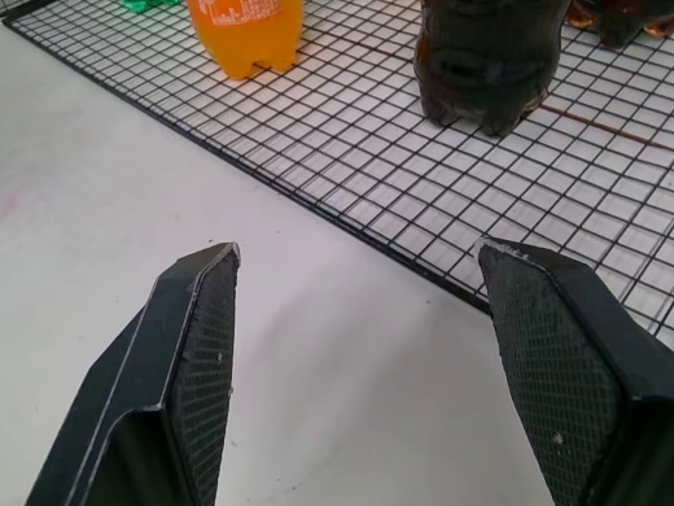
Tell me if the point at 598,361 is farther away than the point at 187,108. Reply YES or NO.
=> NO
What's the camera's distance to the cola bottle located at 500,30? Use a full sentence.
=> The image puts the cola bottle located at 500,30 at a depth of 8.0 inches.
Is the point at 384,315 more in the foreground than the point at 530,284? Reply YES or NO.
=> NO
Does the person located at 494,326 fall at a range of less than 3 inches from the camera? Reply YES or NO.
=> I can't spot any person.
